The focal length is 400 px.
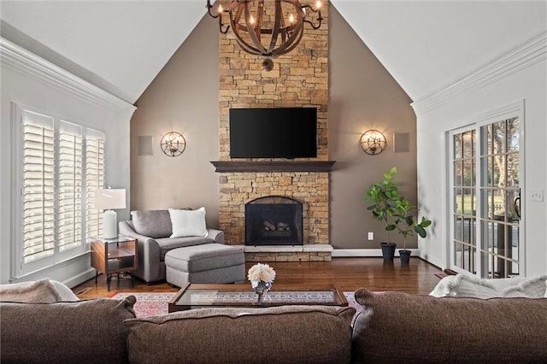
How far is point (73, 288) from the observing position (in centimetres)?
468

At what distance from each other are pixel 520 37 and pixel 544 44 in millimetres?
315

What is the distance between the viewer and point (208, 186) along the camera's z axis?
6.52 meters

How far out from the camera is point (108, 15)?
440 cm

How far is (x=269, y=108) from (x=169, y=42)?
180cm

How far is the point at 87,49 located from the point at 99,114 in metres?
1.12

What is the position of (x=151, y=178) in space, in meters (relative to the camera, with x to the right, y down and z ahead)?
(-1.98, -0.06, 6.52)

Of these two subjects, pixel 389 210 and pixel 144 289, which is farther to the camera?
pixel 389 210

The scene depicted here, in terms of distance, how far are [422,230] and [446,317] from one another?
16.7ft

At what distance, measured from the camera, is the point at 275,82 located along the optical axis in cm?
648

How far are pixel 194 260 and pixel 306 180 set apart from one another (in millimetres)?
2617

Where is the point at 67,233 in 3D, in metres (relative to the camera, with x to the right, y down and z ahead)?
(-2.34, 0.59, 4.55)

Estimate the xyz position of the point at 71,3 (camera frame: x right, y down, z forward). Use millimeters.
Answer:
(-1942, -1712, 3861)

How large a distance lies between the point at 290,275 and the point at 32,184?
10.4 ft

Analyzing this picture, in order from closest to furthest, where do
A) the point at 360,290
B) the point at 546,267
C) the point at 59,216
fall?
the point at 360,290 < the point at 546,267 < the point at 59,216

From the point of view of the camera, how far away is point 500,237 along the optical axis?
4.29 m

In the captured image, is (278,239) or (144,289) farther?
(278,239)

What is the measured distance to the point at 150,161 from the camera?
21.4ft

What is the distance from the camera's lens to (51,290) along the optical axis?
1.42 meters

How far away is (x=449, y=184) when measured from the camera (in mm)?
5570

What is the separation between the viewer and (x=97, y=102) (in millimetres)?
5324

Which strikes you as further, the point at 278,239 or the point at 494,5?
the point at 278,239

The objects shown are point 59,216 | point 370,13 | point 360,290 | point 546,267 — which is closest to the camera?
point 360,290
